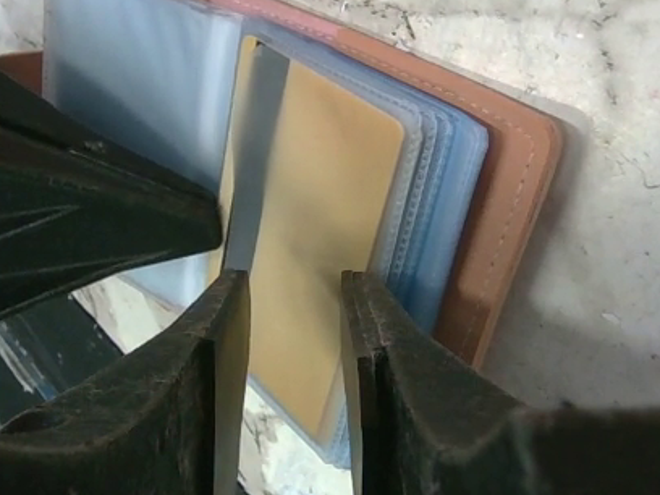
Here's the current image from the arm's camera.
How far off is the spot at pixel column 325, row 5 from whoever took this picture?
Approximately 156 millimetres.
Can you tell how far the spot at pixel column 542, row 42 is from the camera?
Approximately 124 millimetres.
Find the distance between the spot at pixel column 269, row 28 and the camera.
Approximately 161 millimetres.
